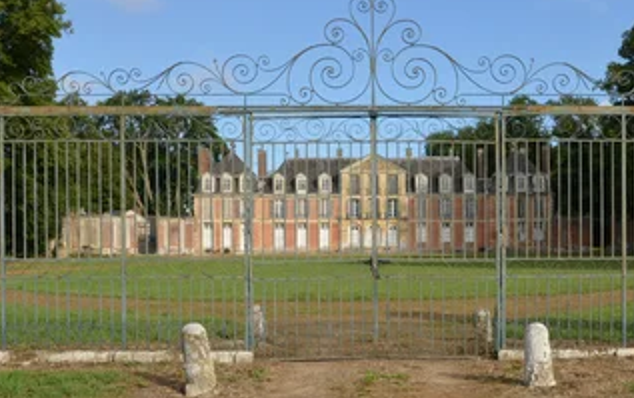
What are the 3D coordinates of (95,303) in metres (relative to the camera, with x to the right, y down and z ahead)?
(-5.17, 2.44, 21.09)

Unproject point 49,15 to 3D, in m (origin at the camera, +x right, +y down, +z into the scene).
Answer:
(-9.46, -6.54, 31.89)

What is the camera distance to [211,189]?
13.0m

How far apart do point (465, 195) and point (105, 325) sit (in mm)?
7225

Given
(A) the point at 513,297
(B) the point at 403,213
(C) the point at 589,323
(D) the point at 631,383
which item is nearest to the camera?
(D) the point at 631,383

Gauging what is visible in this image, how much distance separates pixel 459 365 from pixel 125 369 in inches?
165

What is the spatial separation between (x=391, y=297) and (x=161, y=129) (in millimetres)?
10558

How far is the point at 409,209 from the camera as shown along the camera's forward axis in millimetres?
12421

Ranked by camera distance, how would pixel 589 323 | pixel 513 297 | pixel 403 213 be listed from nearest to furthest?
1. pixel 403 213
2. pixel 589 323
3. pixel 513 297

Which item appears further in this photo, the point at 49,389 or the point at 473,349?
the point at 473,349

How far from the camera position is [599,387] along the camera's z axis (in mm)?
9530

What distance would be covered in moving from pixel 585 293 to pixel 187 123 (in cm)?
1257

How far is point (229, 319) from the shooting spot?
53.5ft

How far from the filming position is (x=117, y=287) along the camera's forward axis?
26.2 metres

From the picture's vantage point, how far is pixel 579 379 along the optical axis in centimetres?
998

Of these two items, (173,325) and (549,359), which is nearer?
(549,359)

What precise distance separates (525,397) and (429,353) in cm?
271

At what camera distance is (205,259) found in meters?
12.4

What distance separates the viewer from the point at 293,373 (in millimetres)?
11065

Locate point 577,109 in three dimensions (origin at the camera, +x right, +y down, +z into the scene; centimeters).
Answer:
(342, -118, 1128)

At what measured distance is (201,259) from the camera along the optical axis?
12117 mm

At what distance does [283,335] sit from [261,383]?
3.68m

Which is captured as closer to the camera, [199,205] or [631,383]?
[631,383]
